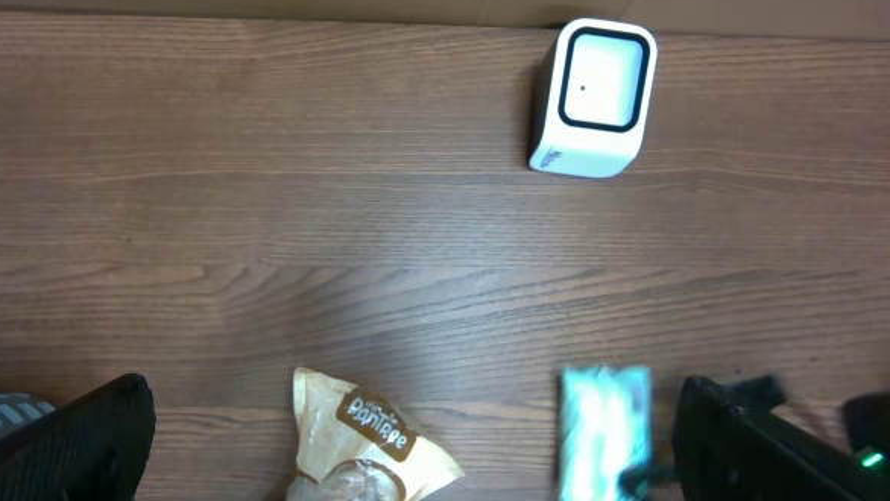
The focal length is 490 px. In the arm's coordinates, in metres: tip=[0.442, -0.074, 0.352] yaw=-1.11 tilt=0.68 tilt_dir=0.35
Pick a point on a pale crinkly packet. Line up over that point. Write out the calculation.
Pale crinkly packet: pixel (368, 460)
Going straight down, the gripper lands at: (369, 353)
Offset right in the image ~ 0.001 m
Offset up in the image ~ -0.080 m
Image right, in the arm's axes = (cos(yaw), sin(yaw)) = (cos(-1.11), sin(-1.11)) = (0.445, -0.896)
Image up, in the arm's axes = (-sin(yaw), cos(yaw)) = (0.896, 0.445)
Move = offset right * image right + offset up * image up = 0.001 * (0.445, -0.896) + (-0.080) * (0.896, 0.445) = (-0.071, -0.036) m
New position = tip + move = (0.442, -0.074) + (-0.071, -0.036) = (0.371, -0.110) m
Length of the move = sqrt((-0.071)**2 + (-0.036)**2) = 0.080 m
Lined up to begin with (within 0.02 m)? 0.080 >= 0.02, so no
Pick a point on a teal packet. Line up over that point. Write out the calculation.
Teal packet: pixel (605, 427)
Going straight down, the gripper lands at: (369, 353)
Offset right in the image ~ 0.213 m
Offset up in the image ~ -0.064 m
Image right, in the arm's axes = (cos(yaw), sin(yaw)) = (cos(-1.11), sin(-1.11)) = (0.445, -0.896)
Image up, in the arm's axes = (-sin(yaw), cos(yaw)) = (0.896, 0.445)
Move = offset right * image right + offset up * image up = 0.213 * (0.445, -0.896) + (-0.064) * (0.896, 0.445) = (0.037, -0.219) m
New position = tip + move = (0.442, -0.074) + (0.037, -0.219) = (0.479, -0.293) m
Length of the move = sqrt(0.037**2 + (-0.219)**2) = 0.222 m
Lined up to begin with (within 0.02 m)? 0.222 >= 0.02, so no
